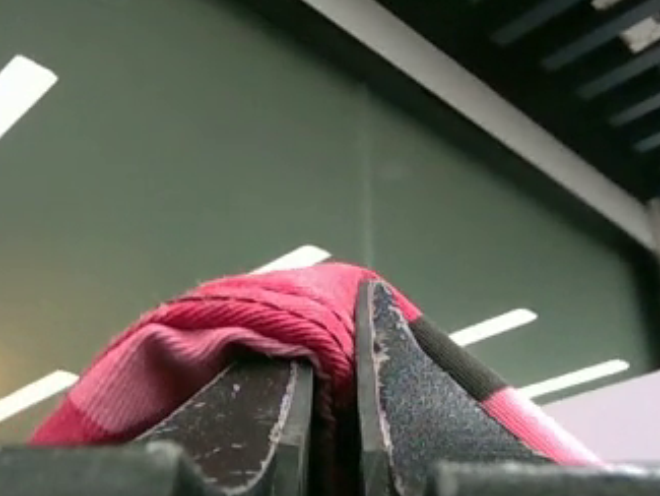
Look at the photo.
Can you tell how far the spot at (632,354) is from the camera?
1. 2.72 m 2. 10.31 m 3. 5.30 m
1
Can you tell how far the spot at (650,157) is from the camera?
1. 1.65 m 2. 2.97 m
2
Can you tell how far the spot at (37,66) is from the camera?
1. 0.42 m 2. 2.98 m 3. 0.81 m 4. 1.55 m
4
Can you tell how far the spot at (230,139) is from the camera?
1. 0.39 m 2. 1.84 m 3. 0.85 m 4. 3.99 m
2
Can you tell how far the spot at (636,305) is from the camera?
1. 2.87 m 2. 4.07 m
1
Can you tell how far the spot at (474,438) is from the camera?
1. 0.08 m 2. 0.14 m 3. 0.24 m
1
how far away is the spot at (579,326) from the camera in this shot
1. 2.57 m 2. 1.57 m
1
